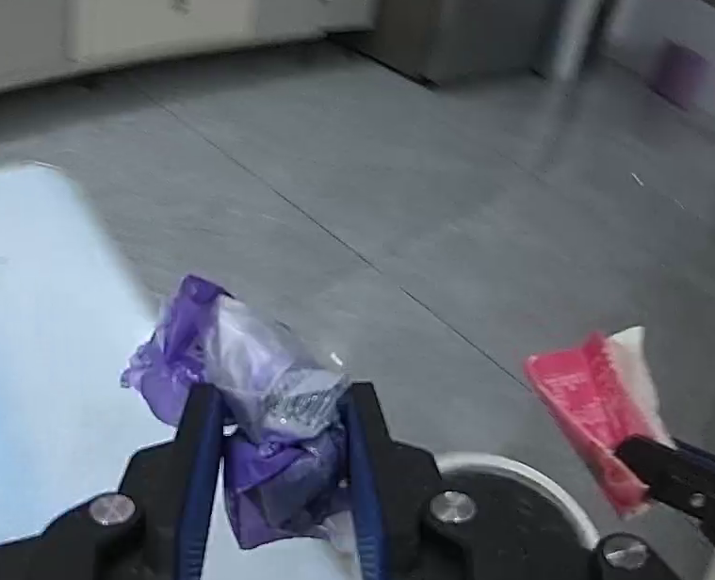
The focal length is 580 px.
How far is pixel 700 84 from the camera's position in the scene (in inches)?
126.77

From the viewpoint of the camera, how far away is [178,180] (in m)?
1.240

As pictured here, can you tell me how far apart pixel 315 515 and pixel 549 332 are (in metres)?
1.101

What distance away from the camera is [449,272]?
121.2 centimetres

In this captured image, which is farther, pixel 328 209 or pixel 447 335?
pixel 328 209

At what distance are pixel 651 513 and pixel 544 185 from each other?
1.089 meters

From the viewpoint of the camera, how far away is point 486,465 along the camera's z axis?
54.4 cm

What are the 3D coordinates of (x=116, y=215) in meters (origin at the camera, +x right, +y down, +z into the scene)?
(-0.486, -0.149, 1.090)

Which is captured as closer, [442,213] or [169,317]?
[169,317]

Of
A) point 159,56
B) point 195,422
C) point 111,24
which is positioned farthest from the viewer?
point 159,56

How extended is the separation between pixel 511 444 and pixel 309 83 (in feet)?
4.609

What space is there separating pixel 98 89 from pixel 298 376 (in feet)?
5.523

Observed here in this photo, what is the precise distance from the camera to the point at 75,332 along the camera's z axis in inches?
11.66

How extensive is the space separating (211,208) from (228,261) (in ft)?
0.587

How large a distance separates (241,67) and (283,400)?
1944mm

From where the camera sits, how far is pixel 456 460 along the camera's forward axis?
1.769 ft

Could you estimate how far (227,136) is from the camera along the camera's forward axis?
1.447 m

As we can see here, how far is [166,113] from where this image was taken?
147.1 centimetres

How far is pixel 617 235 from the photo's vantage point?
1557 millimetres

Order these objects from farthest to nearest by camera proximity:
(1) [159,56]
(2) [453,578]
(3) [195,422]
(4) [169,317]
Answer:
(1) [159,56] > (4) [169,317] > (3) [195,422] > (2) [453,578]

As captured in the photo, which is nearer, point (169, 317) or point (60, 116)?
point (169, 317)

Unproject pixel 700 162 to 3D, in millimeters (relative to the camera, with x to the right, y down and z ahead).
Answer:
(1705, -581, 2432)

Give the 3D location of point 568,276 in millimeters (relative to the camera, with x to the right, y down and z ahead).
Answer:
(507, -26, 1322)
